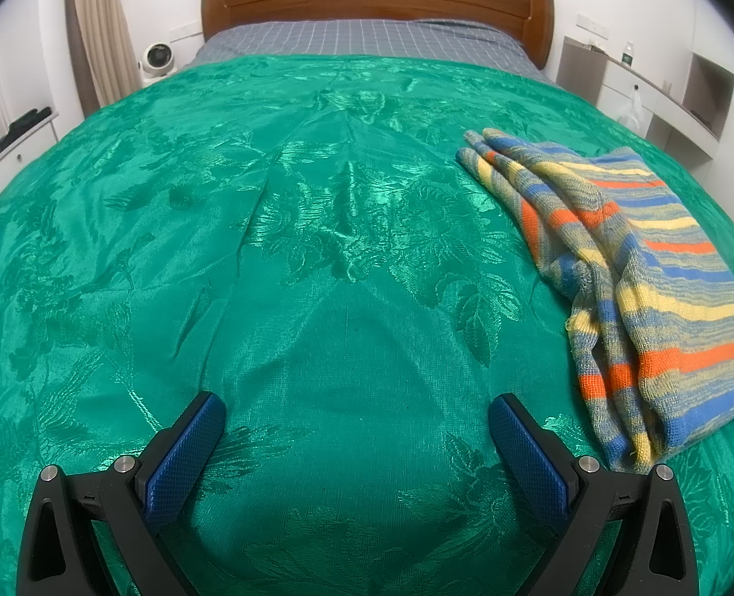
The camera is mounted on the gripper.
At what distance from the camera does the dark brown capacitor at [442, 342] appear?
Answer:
I don't see any dark brown capacitor in this image.
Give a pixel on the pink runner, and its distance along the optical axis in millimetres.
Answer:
This photo doesn't show any pink runner.
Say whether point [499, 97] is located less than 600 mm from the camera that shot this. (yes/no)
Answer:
Yes.
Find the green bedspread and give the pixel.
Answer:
[308, 273]
